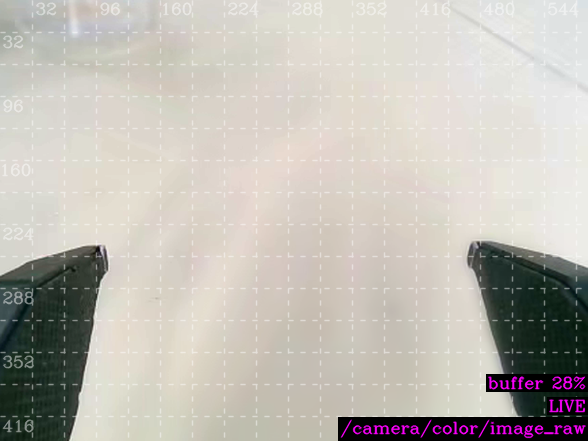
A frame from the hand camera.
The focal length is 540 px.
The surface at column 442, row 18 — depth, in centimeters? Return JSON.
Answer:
{"value_cm": 41.3}
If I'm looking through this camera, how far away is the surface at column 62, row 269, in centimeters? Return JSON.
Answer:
{"value_cm": 8.0}
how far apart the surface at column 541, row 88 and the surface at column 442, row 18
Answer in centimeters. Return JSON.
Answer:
{"value_cm": 10.1}
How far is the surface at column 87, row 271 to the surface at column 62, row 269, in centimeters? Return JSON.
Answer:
{"value_cm": 1.1}
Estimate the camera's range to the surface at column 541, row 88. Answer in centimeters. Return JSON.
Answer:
{"value_cm": 35.6}
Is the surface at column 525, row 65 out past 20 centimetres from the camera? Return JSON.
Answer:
{"value": true}
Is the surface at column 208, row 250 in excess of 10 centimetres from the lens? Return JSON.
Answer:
{"value": true}
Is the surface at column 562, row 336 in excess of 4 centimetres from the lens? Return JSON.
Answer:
{"value": true}
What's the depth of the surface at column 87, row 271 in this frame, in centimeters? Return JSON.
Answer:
{"value_cm": 9.0}
